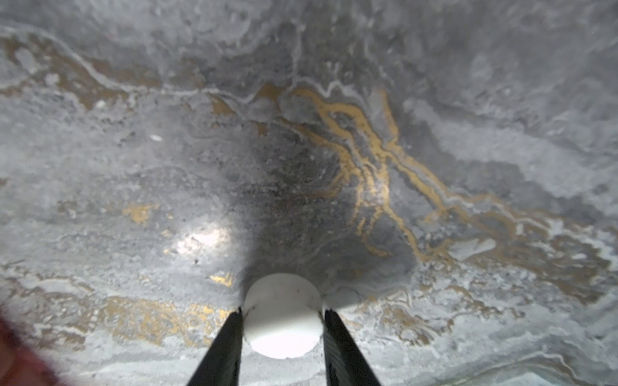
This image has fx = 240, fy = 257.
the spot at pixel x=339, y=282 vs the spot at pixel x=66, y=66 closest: spot at pixel x=66, y=66
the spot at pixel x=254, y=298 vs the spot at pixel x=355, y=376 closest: spot at pixel x=355, y=376
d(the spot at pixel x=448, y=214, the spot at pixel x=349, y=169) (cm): 4
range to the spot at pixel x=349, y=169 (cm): 8
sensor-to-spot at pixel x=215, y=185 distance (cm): 8
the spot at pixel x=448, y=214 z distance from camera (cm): 9
